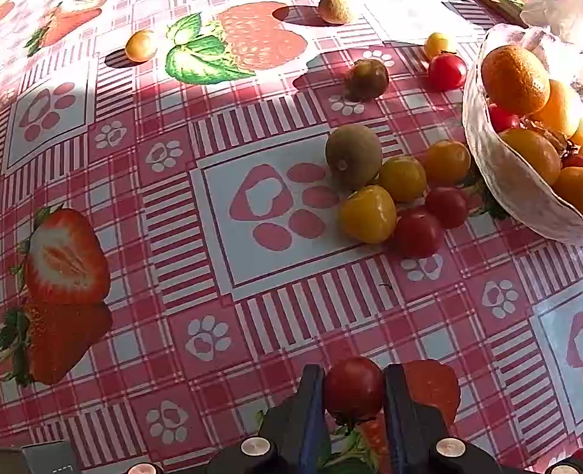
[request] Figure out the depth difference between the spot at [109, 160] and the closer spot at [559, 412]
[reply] ~2.1 in
